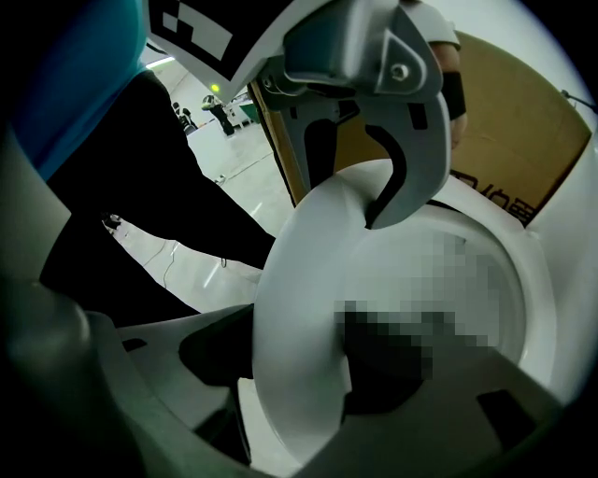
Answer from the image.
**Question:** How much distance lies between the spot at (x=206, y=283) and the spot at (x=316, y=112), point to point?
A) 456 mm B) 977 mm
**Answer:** B

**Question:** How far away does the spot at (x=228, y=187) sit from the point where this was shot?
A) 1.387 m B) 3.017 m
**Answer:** A

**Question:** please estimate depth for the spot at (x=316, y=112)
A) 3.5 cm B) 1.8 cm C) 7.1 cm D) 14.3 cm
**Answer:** C

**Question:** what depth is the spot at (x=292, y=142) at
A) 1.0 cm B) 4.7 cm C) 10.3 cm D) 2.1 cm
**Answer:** C

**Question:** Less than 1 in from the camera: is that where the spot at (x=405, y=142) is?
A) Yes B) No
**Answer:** B

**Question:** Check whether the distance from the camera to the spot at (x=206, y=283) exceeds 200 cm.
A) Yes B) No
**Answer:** B

